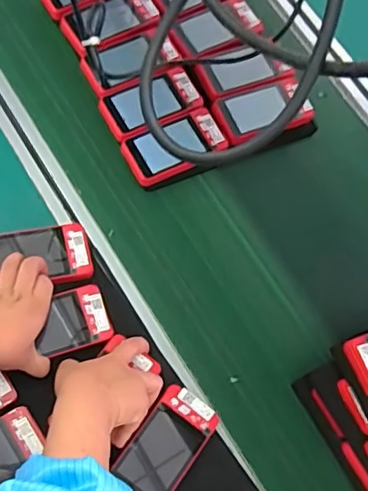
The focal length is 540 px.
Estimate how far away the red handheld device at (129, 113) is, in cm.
67.5
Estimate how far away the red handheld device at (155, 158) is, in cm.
66.1
